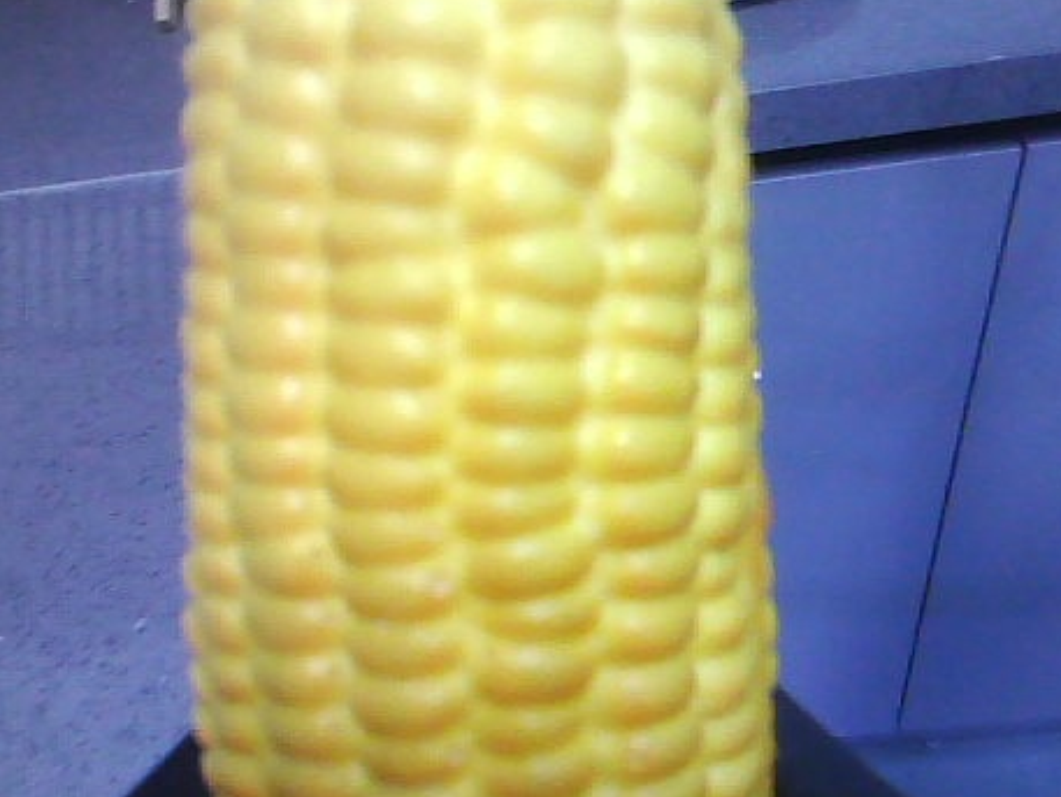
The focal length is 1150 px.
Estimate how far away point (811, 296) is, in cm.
78.9
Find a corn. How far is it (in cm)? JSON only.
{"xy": [484, 616], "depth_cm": 7.8}
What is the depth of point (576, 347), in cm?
7.7
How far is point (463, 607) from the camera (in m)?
0.08
